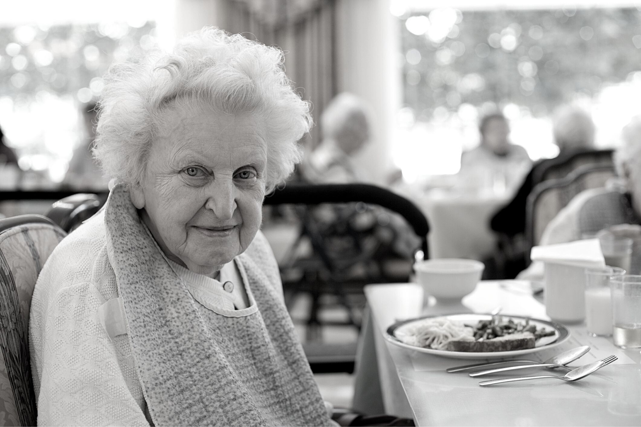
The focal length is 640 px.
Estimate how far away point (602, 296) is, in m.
1.19
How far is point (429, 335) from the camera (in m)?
1.14
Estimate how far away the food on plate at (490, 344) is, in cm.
105.5
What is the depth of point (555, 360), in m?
1.04
